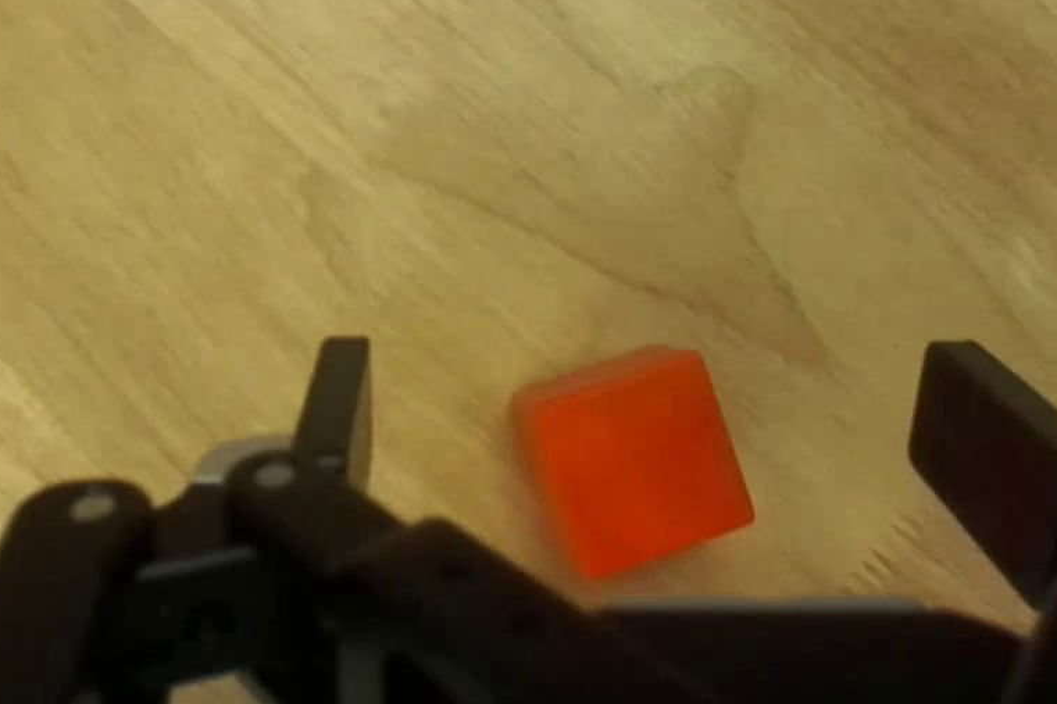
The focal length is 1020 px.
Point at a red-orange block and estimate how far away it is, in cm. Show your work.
Pixel: (621, 421)
Edges: (542, 490), (725, 429)
Size in the image = sqrt((725 - 542)**2 + (490 - 429)**2) = 193 px
Real size ~ 3.4 cm
Depth = focal length * real size / size in the image = 1020 * 3.4 / 193 = 18.0 cm
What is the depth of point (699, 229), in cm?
21.0
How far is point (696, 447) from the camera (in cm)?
18.0
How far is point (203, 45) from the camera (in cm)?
20.5
